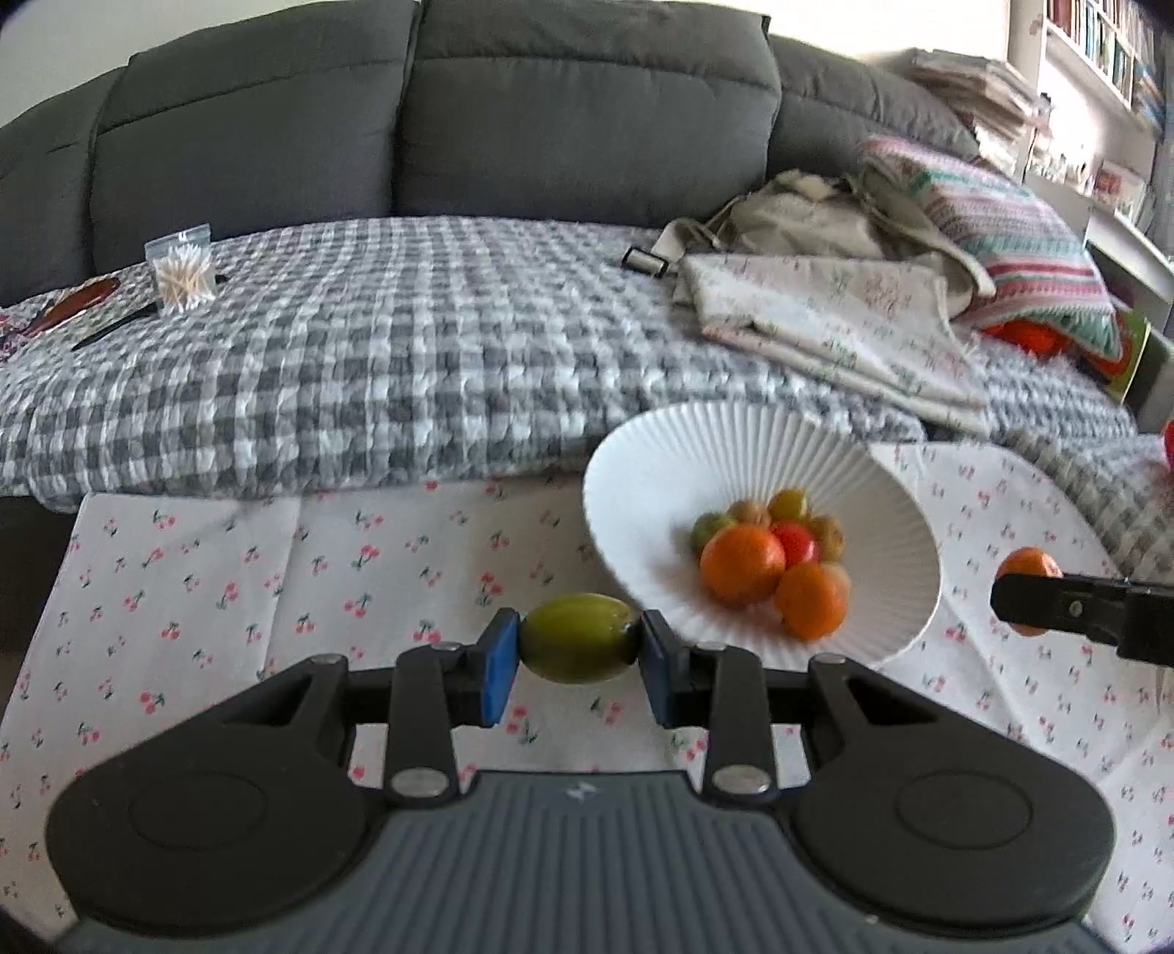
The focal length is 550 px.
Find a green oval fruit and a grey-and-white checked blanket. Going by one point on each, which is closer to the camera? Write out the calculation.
Green oval fruit: at (579, 638), depth ≈ 13.9 cm
Grey-and-white checked blanket: at (382, 344), depth ≈ 35.2 cm
Compare the depths: 13.9 < 35.2
Closer: green oval fruit
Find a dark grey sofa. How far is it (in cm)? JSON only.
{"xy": [439, 102], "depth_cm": 64.2}
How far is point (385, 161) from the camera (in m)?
0.68
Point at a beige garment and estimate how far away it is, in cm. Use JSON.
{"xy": [793, 213], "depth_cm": 61.4}
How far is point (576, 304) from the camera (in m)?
0.43
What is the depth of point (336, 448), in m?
0.32
